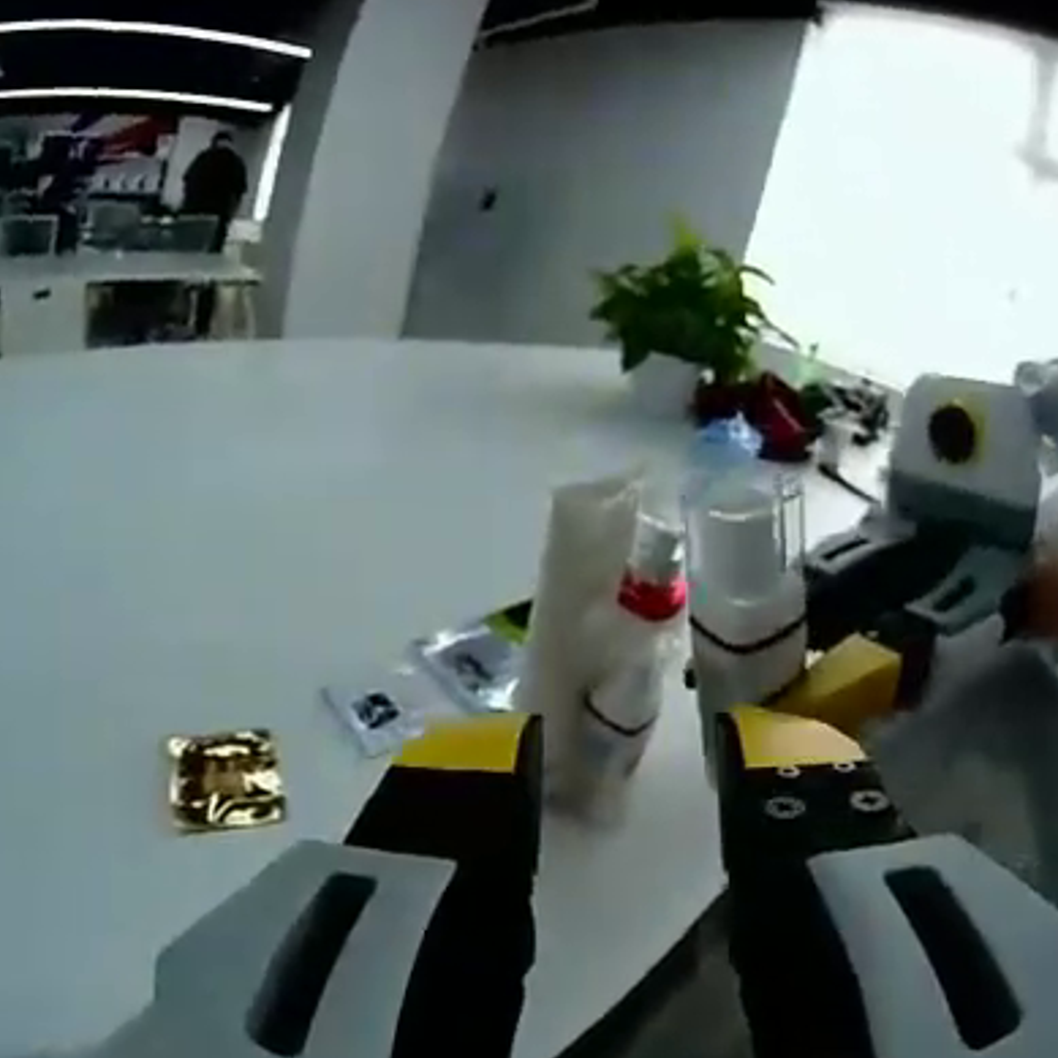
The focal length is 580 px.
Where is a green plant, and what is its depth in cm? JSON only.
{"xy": [684, 308], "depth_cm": 103.9}
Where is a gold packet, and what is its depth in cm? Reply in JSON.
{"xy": [224, 784], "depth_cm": 21.0}
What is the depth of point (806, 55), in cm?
201.7
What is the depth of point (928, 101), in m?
1.775
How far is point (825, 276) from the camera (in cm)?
219.2
